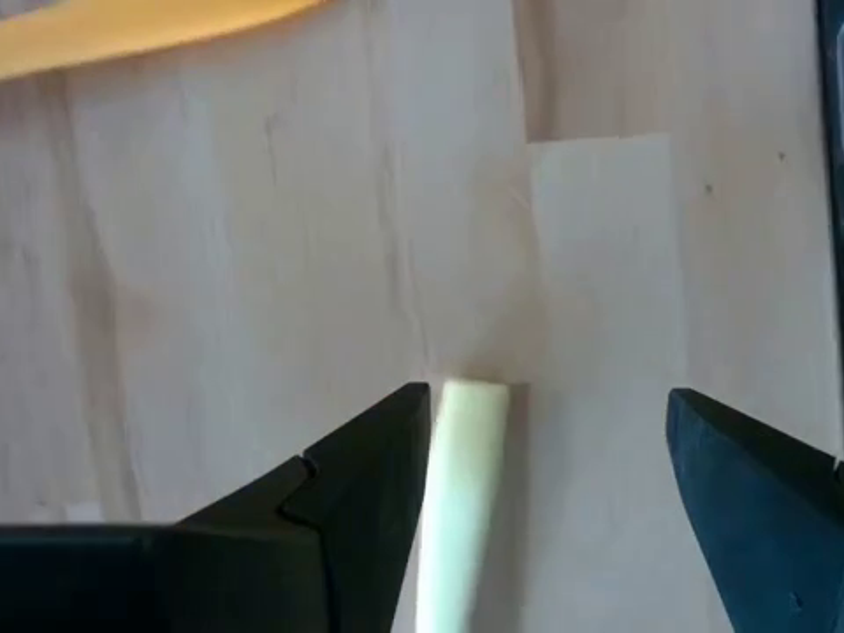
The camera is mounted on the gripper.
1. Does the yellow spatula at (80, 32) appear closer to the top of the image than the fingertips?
yes
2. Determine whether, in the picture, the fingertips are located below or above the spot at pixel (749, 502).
above
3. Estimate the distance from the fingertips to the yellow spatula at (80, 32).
15.4 centimetres
